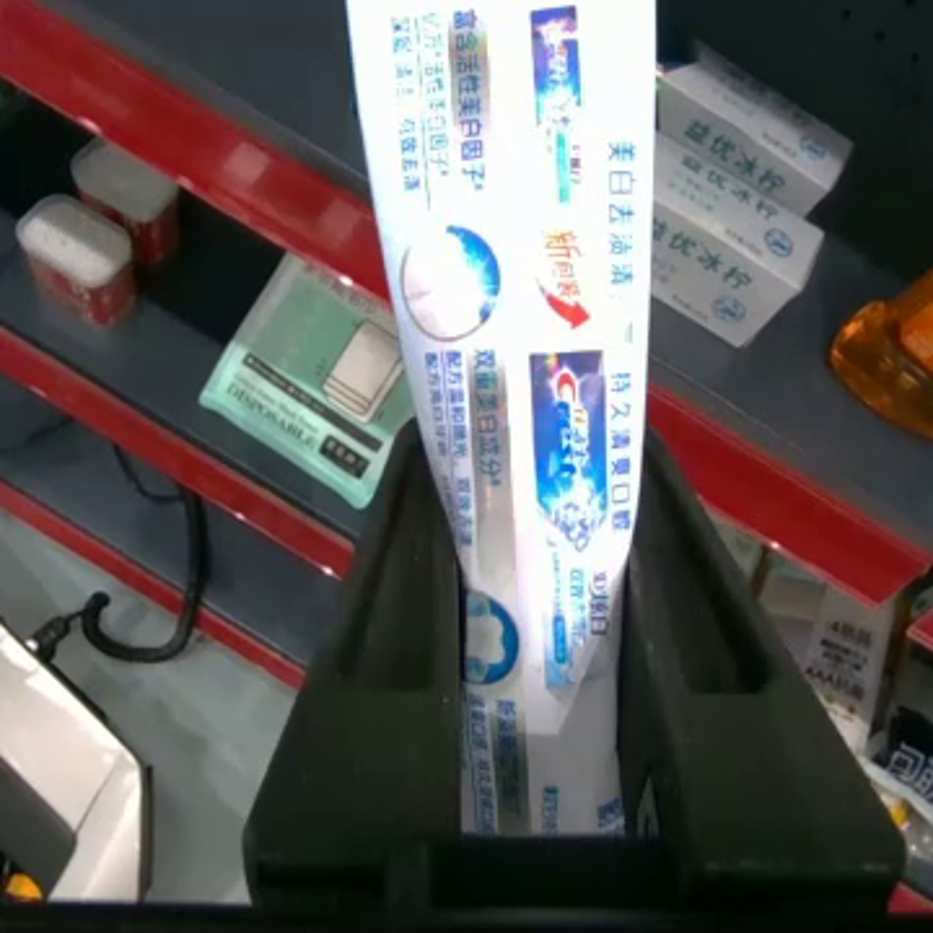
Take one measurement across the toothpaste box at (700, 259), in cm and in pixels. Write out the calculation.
Physical size: about 6.1 cm
Edges: (671, 307), (748, 184)
Size in pixels = sqrt((748 - 671)^2 + (307 - 184)^2) = 145 px
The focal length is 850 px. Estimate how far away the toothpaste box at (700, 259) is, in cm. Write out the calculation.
Distance = focal length * physical size / size in pixels = 850 * 6.1 / 145 = 35.8 cm
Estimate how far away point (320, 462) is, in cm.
74.9
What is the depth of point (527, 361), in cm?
8.2
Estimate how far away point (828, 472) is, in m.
0.373
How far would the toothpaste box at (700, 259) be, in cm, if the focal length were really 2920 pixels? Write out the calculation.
Distance = focal length * physical size / size in pixels = 2920 * 6.1 / 145 = 122.8 cm
